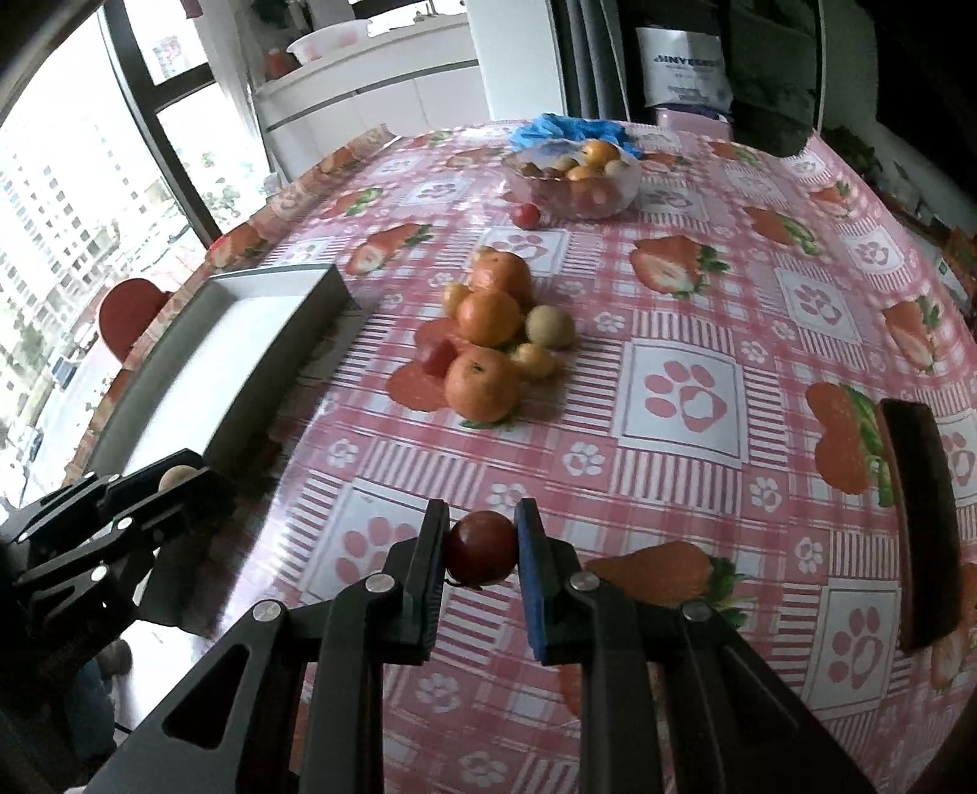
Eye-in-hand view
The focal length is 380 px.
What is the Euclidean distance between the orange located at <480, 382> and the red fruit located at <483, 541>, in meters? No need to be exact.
approx. 0.09 m
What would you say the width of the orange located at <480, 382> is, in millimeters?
approx. 36 mm
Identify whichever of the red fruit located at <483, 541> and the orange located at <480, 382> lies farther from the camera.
the orange
